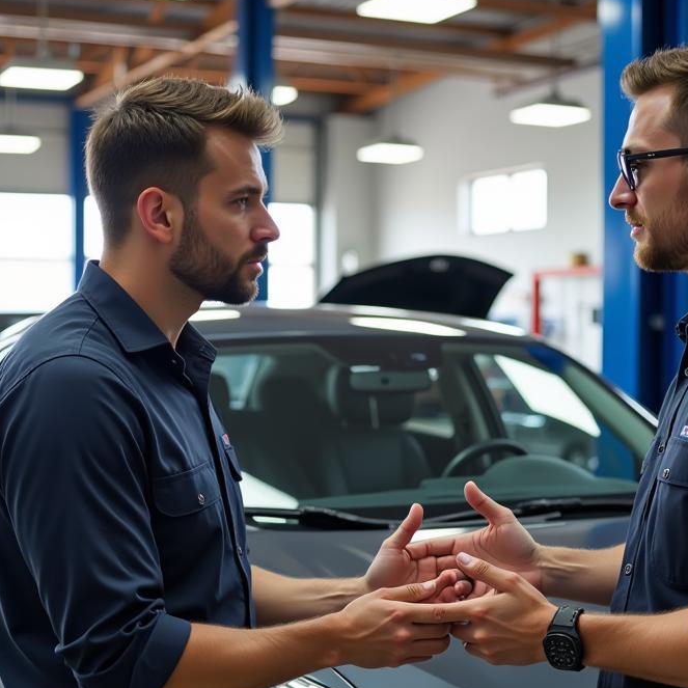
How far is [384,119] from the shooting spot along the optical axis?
2241 centimetres

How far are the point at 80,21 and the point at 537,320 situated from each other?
6.58 m

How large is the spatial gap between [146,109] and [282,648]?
73 centimetres

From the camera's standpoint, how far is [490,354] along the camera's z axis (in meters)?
3.69

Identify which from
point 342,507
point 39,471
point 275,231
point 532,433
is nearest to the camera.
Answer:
point 39,471

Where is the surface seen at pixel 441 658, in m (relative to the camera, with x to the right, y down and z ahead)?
(0.17, 0.55, 2.29)

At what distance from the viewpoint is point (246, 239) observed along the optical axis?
1830 millimetres

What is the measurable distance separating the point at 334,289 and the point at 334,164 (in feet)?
60.3

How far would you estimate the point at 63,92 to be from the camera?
2186cm

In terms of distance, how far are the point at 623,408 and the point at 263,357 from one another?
3.21 feet

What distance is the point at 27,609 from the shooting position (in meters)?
1.74

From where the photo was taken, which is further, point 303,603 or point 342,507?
point 342,507

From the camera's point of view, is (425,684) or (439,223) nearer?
(425,684)

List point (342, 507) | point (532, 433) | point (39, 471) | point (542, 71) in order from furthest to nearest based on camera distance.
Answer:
point (542, 71), point (532, 433), point (342, 507), point (39, 471)

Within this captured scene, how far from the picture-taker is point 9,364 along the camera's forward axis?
1.70m

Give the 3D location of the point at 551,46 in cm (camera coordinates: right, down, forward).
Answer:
(275, -394, 1775)

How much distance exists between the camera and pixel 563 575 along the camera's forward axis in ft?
6.98

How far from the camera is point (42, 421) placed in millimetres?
1589

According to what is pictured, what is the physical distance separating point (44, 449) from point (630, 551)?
0.79 m

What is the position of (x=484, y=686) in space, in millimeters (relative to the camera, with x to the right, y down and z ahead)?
(233, 570, 2185)

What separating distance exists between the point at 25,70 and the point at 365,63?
283 inches

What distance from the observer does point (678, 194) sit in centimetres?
174

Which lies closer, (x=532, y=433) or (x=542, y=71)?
(x=532, y=433)
